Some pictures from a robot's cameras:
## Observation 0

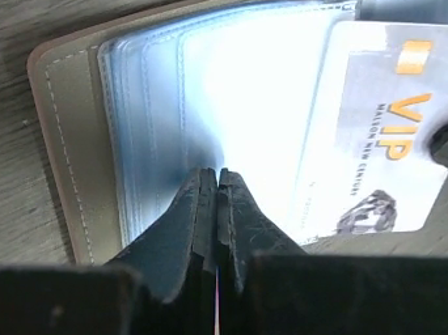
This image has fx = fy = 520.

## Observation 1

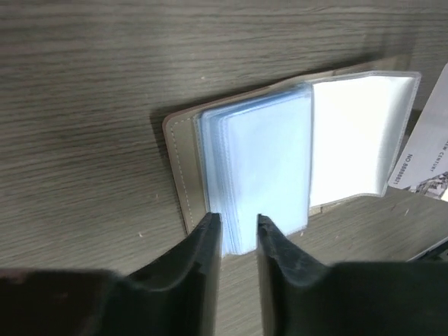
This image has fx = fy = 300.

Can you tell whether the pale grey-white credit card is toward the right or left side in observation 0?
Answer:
right
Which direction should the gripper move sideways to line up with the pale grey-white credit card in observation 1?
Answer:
right
